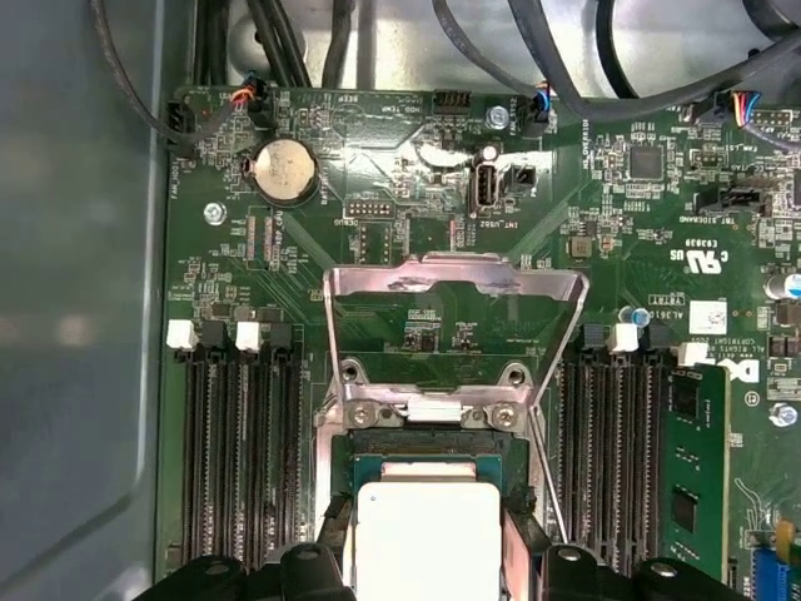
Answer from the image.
To line the thin metal lever up horizontally with the round coin battery @ (285, 169) in the image, which way should it not slide, left or right? -> right
If you covered the left half of this photo with your hand, would most of the thin metal lever still be visible? -> yes
